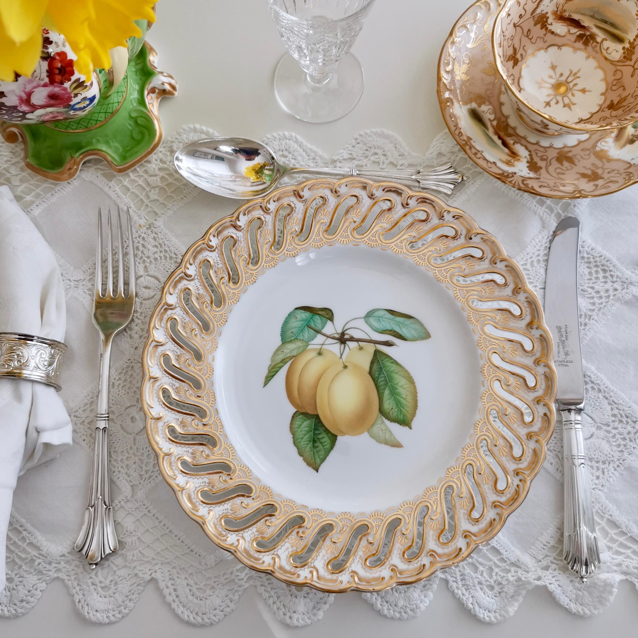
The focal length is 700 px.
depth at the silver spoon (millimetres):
430
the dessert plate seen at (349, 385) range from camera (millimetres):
405
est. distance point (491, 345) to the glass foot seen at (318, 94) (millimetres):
194
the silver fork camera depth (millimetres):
412
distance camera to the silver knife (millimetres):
405
